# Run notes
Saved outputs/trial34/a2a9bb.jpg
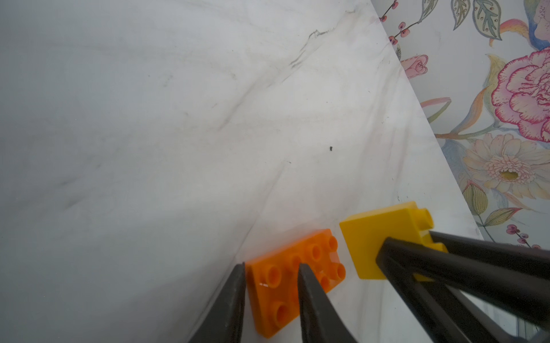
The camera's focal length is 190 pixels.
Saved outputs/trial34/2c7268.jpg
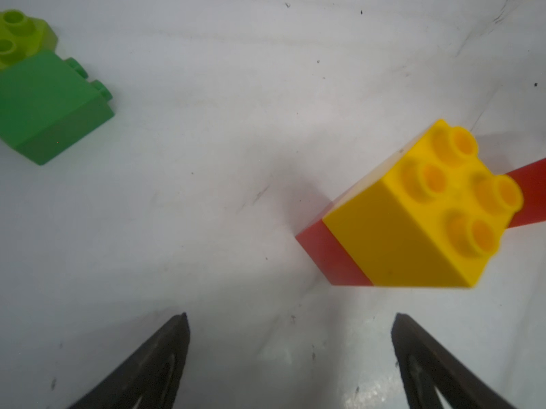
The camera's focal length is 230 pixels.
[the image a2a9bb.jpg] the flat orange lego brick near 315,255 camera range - 110 millimetres
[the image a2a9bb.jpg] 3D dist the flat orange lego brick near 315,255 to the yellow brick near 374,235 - 33 millimetres
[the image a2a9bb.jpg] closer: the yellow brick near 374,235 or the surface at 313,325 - the surface at 313,325
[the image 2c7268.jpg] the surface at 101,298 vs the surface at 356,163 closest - the surface at 101,298
